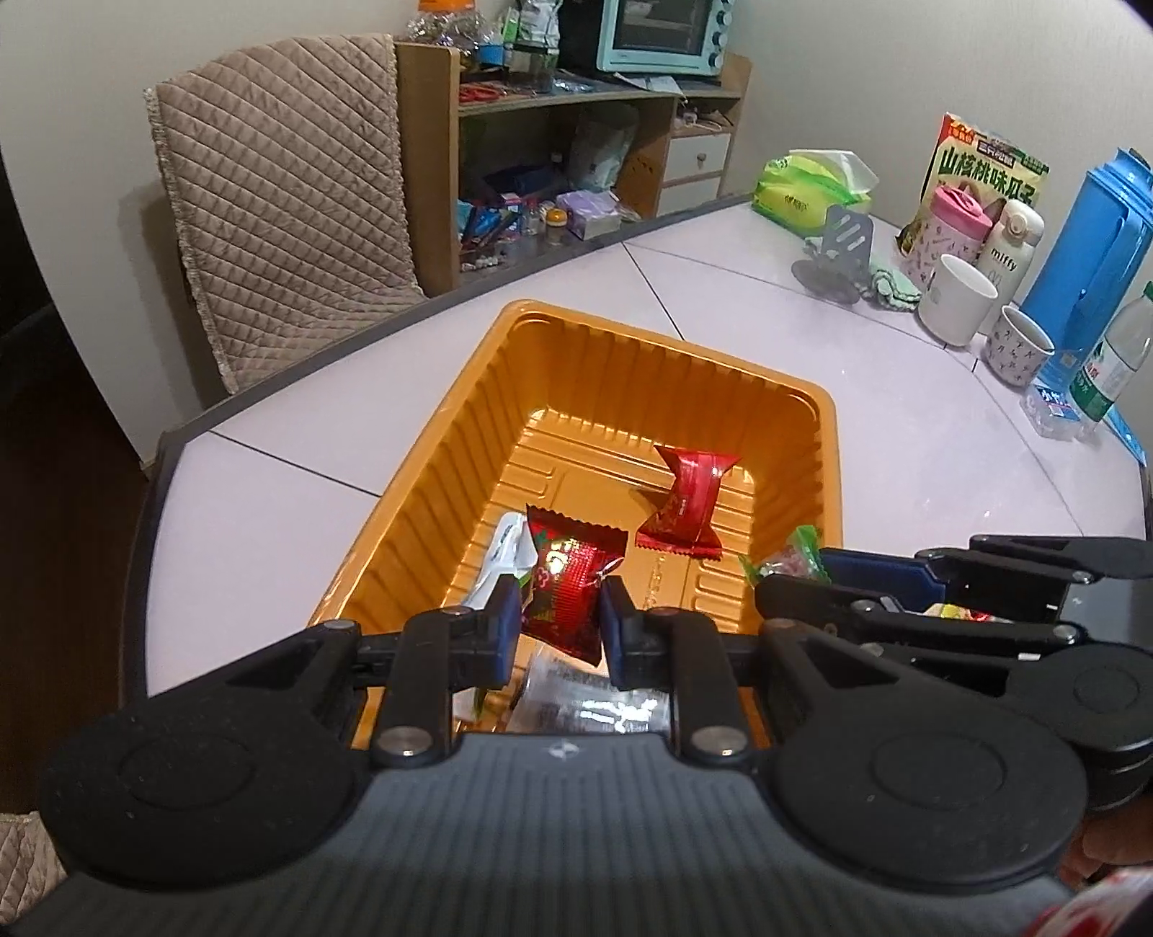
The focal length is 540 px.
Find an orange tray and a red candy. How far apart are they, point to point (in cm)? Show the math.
Orange tray: at (558, 408), depth ≈ 36.4 cm
Red candy: at (678, 528), depth ≈ 29.5 cm
Offset in the image plane ≈ 10.0 cm
Depth offset = 36.4 − 29.5 = 6.9 cm
Distance = √(offset in the image plane² + depth offset²) = √(10.0² + 6.9²) = 12.1 cm
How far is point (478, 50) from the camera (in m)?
0.875
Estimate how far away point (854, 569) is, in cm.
17.6
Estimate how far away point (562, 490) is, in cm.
32.6
